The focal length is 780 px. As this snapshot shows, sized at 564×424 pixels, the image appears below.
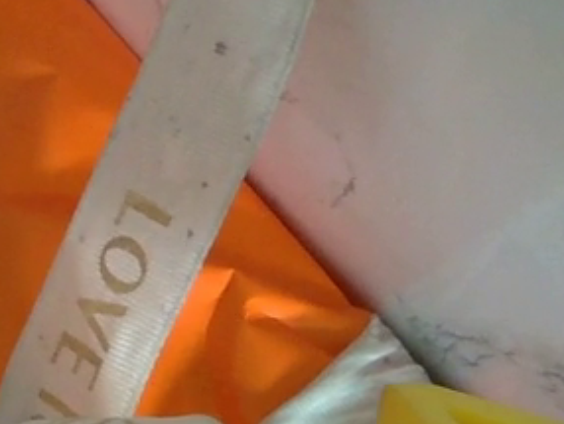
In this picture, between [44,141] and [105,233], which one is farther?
[44,141]

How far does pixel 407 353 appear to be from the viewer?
17.9 centimetres

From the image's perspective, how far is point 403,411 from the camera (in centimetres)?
9.0

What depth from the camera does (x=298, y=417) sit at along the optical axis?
0.491ft

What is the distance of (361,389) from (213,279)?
3.5 cm

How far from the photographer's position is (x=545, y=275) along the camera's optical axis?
12.8cm

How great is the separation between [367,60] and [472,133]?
2.1 centimetres

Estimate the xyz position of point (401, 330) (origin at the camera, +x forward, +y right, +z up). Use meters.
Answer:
(0.189, 0.026, -0.027)

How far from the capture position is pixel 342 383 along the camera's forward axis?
0.512ft

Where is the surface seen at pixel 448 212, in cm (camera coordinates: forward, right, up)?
(13.8, 2.8, 0.0)

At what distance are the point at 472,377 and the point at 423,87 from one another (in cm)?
7.7

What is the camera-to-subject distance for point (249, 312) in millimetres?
158

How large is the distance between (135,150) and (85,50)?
68mm

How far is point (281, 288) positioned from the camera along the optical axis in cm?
16.7

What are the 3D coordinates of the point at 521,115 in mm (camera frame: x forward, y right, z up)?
(108, 31, 13)

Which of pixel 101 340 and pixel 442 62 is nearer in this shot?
pixel 442 62

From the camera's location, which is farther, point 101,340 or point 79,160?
point 79,160

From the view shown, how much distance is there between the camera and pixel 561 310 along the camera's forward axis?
131mm

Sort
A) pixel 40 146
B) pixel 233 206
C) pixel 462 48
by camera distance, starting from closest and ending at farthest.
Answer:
pixel 462 48
pixel 40 146
pixel 233 206

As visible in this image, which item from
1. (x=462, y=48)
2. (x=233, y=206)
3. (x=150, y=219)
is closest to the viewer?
(x=462, y=48)

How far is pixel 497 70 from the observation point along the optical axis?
0.345ft

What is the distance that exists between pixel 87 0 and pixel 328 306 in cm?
11.5

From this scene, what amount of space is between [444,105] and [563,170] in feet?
0.064
